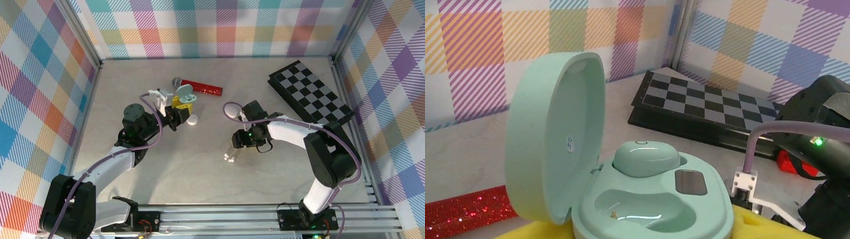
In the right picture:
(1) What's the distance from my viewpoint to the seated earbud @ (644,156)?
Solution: Approximately 9.0 centimetres.
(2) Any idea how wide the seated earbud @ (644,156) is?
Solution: Approximately 1.1 centimetres.
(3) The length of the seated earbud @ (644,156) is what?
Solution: Approximately 2.0 centimetres.
